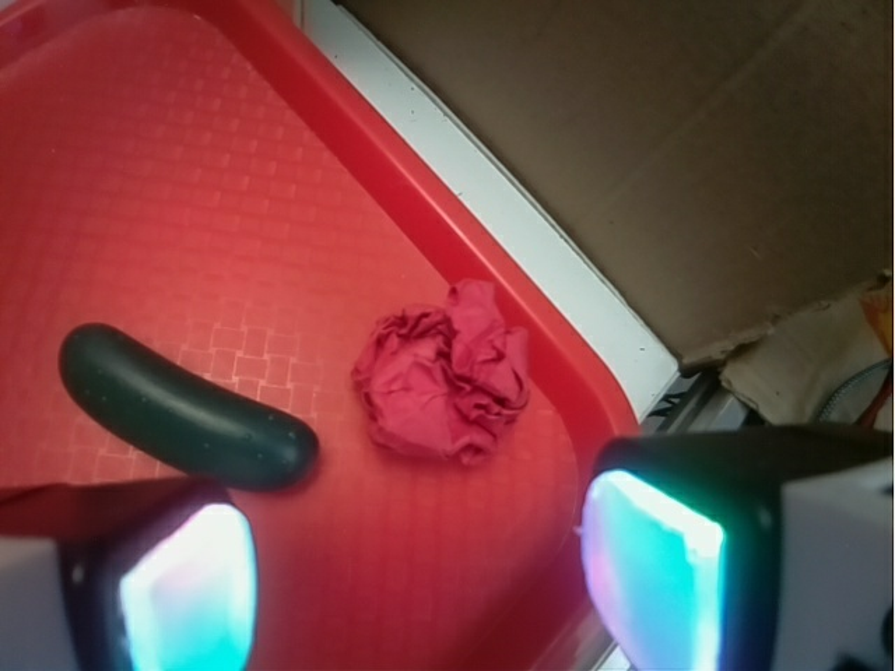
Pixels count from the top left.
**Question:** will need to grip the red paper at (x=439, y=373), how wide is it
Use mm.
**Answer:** 48 millimeters

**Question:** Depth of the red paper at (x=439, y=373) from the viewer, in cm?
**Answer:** 12.6 centimeters

